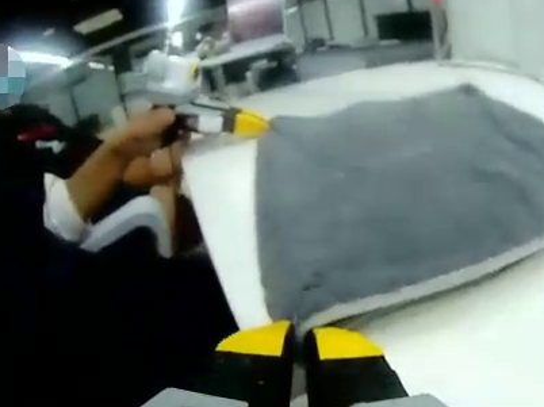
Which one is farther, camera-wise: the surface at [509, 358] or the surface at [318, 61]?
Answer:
The surface at [318, 61].
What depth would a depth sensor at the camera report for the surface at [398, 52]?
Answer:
2102 millimeters.
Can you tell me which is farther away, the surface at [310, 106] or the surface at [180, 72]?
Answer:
The surface at [310, 106].
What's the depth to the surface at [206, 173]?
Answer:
330 millimeters.
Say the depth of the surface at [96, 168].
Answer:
384 millimeters.
